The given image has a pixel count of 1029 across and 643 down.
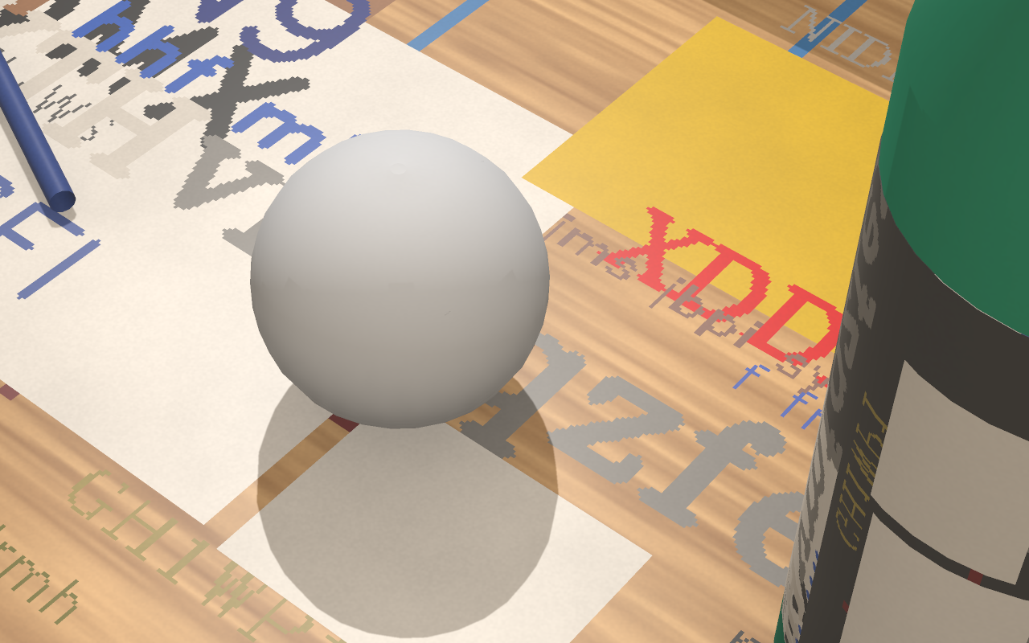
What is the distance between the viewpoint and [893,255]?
24.1 centimetres

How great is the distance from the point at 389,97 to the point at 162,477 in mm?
110

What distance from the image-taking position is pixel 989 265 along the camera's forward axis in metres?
0.225

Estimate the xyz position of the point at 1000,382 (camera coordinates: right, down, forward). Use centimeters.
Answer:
(5.7, 0.7, 23.4)

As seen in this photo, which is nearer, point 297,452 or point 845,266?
point 297,452

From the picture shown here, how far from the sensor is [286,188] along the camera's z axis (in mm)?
339

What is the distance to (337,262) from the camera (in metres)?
0.323

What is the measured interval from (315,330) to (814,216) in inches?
4.75

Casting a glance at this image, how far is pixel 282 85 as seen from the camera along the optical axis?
424 millimetres

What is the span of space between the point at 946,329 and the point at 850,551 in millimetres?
51

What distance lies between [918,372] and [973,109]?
0.127 feet

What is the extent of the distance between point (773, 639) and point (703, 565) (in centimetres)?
1.8

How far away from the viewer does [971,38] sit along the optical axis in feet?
0.723

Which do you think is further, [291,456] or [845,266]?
[845,266]

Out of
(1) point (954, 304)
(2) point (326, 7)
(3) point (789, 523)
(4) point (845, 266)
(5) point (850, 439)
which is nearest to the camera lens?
(1) point (954, 304)

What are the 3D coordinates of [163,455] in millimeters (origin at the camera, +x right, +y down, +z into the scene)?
(-62, 24, 353)

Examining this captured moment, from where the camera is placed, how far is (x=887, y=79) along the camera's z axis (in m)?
0.431

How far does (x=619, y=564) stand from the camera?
33.9cm

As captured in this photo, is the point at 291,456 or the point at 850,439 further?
the point at 291,456

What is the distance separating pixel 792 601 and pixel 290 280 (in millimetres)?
97

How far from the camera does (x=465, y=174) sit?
33.2 cm

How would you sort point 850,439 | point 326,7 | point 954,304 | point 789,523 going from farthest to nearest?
1. point 326,7
2. point 789,523
3. point 850,439
4. point 954,304

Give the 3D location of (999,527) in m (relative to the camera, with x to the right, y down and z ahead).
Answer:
(0.061, 0.026, 0.249)
